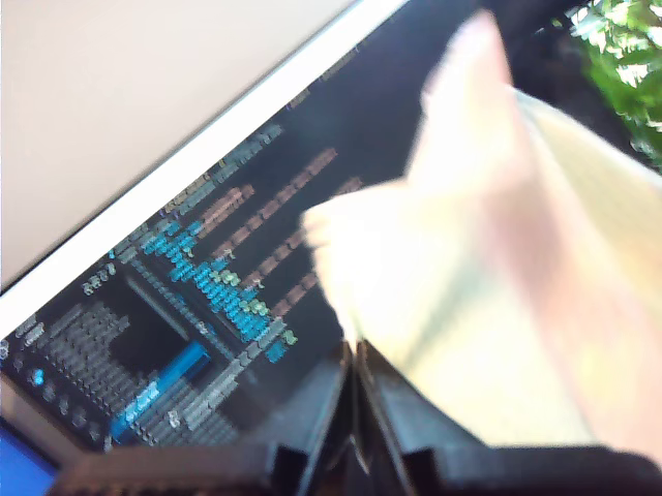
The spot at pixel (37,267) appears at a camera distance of 338 mm.
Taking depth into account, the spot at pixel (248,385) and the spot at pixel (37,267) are 175 mm apart.
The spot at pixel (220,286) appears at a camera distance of 362 mm.
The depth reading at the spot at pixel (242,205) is 369 mm.
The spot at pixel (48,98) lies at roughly 363 mm from the camera.
